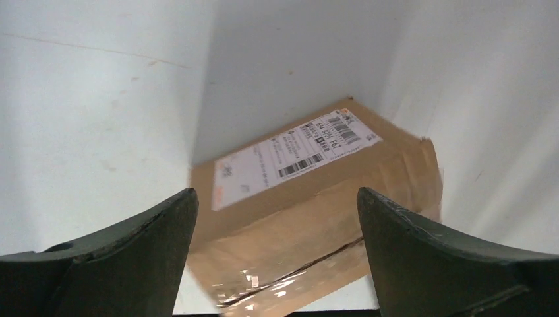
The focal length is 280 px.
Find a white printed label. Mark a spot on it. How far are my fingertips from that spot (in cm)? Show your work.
Where the fingertips would meet: at (276, 193), depth ≈ 14.9 cm
White printed label: at (290, 155), depth ≈ 22.6 cm
Ahead = object depth − fingertip depth = 22.6 − 14.9 = 7.7 cm
Right of the fingertips ≈ 0.9 cm
Down from the fingertips ≈ -2.1 cm
Distance = √(ahead² + right² + down²) = √(7.7² + 0.9² + (-2.1)²) = 8.0 cm
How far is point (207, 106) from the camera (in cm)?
25.2
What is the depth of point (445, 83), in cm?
30.0
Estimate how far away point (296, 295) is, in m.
0.20
